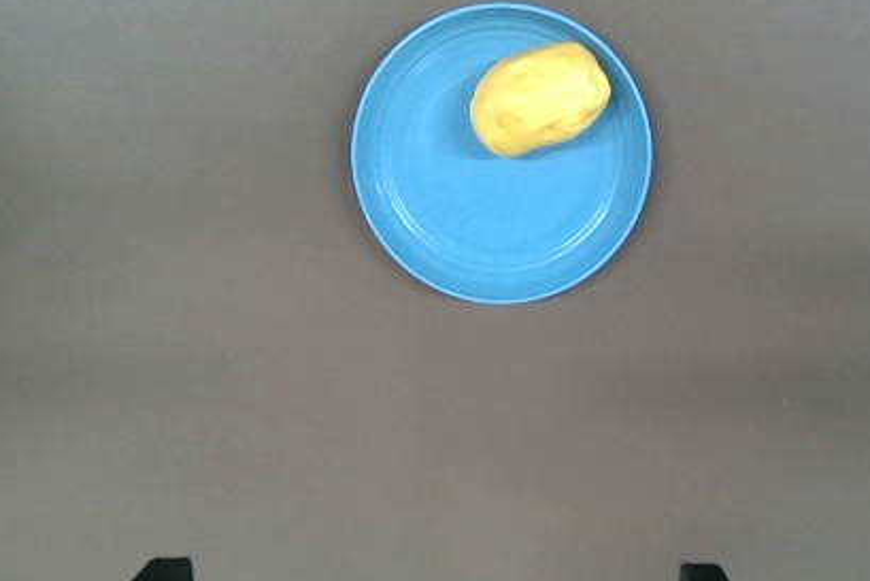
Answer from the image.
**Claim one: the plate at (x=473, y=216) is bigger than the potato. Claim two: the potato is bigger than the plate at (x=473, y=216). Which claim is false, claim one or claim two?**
Claim two

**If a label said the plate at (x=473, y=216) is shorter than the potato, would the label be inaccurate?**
Yes

